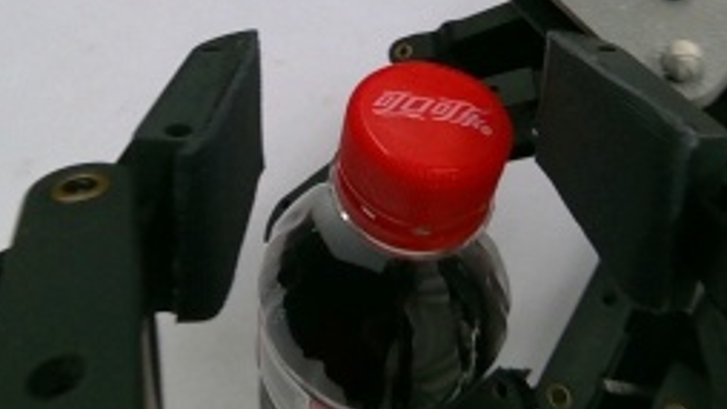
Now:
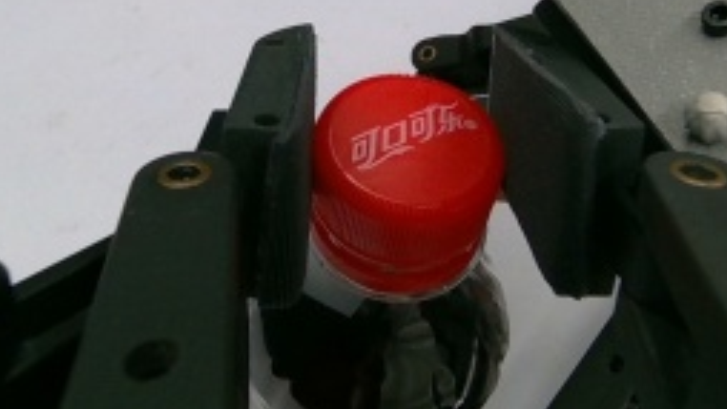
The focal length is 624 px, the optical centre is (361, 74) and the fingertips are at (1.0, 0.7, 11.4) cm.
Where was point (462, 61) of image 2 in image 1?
[437, 54]
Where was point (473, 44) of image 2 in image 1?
[446, 38]
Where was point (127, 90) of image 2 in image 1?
[93, 130]
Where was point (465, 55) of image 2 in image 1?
[439, 49]
